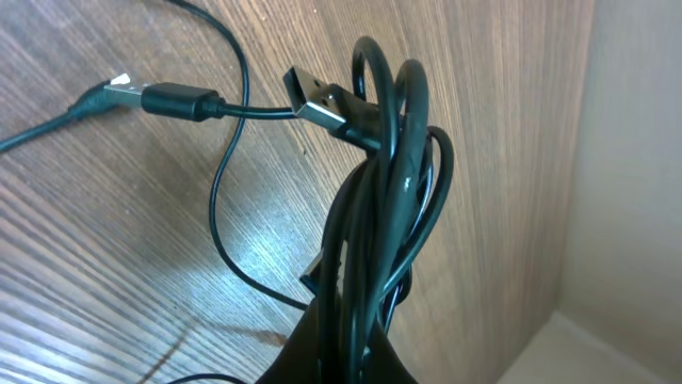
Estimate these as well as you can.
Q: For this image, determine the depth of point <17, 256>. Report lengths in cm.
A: 16.5 cm from the camera.
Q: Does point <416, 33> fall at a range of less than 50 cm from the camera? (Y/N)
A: Y
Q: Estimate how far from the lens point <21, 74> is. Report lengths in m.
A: 0.141 m from the camera.
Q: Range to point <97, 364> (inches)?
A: I'd say 8.2 in.
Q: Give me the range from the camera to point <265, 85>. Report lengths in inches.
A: Roughly 8.0 in.
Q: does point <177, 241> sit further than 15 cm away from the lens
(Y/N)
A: Y
